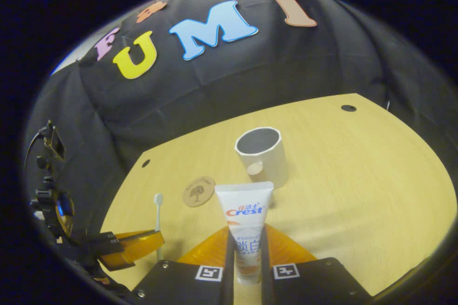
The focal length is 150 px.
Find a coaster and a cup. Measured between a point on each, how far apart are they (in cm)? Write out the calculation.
Coaster: pixel (198, 191), depth ≈ 33.3 cm
Cup: pixel (262, 156), depth ≈ 20.7 cm
Gap in the image plane ≈ 15.6 cm
Depth gap = 33.3 - 20.7 = 12.6 cm
Distance = sqrt(gap in the image plane^2 + depth gap^2) = sqrt(15.6^2 + 12.6^2) = 20.1 cm
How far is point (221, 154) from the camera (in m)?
0.42
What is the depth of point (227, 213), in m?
0.11
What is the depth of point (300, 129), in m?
0.39
